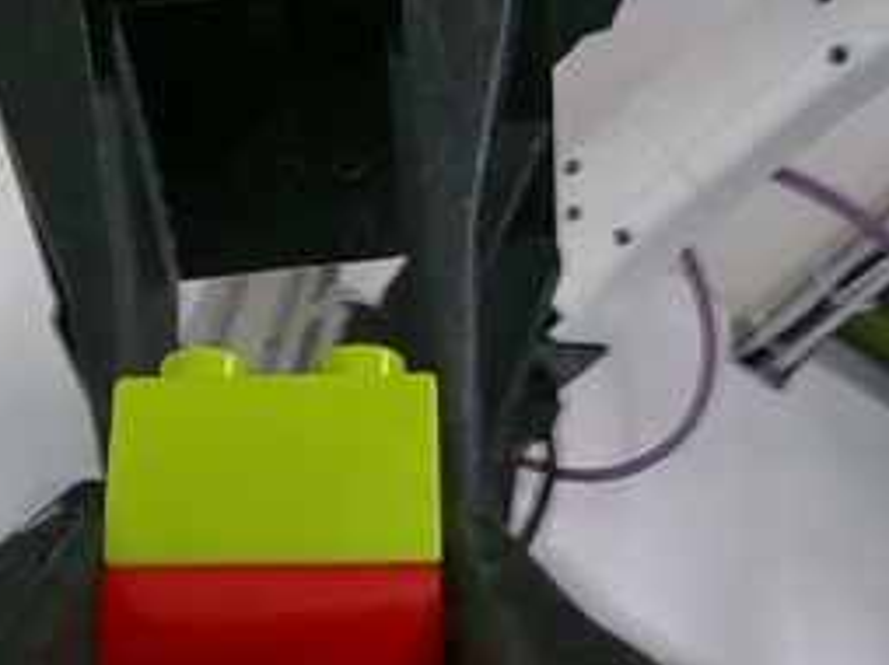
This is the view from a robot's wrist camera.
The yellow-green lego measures 19mm across.
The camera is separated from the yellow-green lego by 131mm.
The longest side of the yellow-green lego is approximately 31mm.
